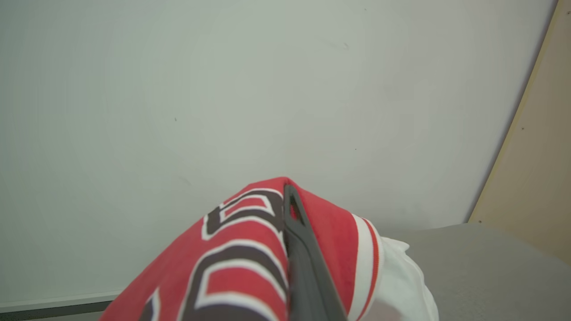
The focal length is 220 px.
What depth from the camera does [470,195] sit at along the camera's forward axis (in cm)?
99.6

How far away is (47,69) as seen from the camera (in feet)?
1.344

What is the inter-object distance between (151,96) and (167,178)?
20.0cm

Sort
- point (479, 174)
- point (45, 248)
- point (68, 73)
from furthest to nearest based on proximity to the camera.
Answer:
1. point (479, 174)
2. point (45, 248)
3. point (68, 73)

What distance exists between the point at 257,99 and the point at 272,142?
121 mm

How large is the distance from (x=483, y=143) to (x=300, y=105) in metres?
0.844

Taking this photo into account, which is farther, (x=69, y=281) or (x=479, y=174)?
(x=479, y=174)

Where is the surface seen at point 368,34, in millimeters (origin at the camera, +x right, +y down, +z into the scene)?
(220, -382, 569)

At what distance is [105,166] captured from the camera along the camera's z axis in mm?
509

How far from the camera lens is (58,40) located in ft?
1.309

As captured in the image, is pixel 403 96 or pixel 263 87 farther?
pixel 403 96

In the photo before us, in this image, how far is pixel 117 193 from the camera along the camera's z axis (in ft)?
1.766

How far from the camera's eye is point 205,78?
0.504 meters

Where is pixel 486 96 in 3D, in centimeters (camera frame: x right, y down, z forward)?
(75.8, -30.5, 78.9)

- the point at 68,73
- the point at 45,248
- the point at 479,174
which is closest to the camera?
the point at 68,73

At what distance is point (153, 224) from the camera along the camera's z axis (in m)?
0.597

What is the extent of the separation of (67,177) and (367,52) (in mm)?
816

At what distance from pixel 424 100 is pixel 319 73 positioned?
0.389 meters

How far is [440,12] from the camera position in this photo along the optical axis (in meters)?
0.601

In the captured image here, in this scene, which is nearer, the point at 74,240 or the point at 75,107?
the point at 75,107

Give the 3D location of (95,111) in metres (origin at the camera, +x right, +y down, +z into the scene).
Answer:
(-0.414, -0.144, 0.463)

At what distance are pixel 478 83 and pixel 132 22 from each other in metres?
1.052

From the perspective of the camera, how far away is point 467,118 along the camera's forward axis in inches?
31.46
